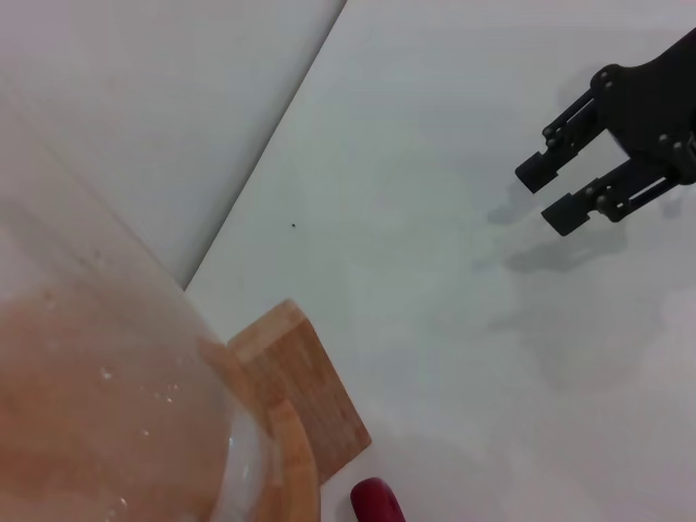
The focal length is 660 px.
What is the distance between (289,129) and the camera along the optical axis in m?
0.527

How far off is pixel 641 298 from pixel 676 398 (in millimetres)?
61

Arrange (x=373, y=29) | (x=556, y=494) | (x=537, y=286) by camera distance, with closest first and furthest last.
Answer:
(x=556, y=494)
(x=537, y=286)
(x=373, y=29)

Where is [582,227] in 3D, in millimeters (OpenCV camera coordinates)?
(150, -23, 412)

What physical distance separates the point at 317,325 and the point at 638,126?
21.2 centimetres

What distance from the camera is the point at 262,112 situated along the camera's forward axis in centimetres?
52.8

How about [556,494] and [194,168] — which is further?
[194,168]

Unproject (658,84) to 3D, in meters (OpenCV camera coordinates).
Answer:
(0.147, -0.084, 0.310)

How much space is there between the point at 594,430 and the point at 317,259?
0.200 meters

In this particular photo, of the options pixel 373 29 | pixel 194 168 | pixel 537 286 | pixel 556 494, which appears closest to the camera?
pixel 556 494

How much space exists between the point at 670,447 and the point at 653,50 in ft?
0.969

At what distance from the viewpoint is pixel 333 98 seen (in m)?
0.535

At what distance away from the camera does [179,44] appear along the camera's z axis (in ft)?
1.428

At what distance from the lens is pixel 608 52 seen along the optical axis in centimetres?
49.1

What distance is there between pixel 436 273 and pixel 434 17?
258mm

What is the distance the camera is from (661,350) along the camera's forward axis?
0.356m

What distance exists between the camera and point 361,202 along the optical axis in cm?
46.6

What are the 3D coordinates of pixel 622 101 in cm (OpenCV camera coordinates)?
(13.7, -7.9, 32.4)

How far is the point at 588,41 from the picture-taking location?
50.2 cm

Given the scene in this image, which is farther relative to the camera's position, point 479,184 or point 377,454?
point 479,184

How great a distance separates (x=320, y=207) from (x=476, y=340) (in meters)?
0.155

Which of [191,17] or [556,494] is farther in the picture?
[191,17]

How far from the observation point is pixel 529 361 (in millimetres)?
370
